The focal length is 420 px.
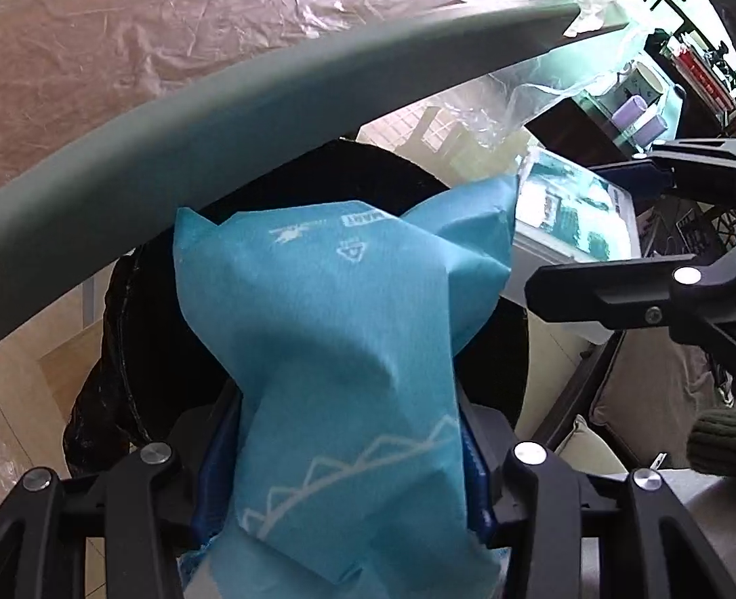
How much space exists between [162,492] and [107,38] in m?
0.127

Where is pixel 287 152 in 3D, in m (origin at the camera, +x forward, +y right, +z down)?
(0.105, -0.021, -0.039)

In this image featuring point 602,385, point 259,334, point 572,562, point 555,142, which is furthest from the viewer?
point 602,385

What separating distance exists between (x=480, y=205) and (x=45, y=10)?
0.538ft

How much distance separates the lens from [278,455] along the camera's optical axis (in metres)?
0.074

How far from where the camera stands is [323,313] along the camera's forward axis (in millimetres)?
75

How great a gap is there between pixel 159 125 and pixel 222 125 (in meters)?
0.014

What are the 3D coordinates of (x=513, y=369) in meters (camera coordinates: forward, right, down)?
(0.243, 0.089, 0.043)

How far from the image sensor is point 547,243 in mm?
112

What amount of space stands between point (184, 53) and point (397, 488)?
0.405 feet

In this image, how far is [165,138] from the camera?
2.74 inches

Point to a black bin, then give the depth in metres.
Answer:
[487,347], 0.251 metres

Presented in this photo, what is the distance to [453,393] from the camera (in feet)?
0.253

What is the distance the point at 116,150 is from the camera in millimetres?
65

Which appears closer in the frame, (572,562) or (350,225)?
(572,562)

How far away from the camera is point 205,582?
0.063 meters

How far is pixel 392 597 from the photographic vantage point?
6.8 cm

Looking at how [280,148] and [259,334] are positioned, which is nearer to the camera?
[259,334]

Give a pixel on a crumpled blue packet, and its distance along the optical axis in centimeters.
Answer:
(344,375), 7.4 centimeters
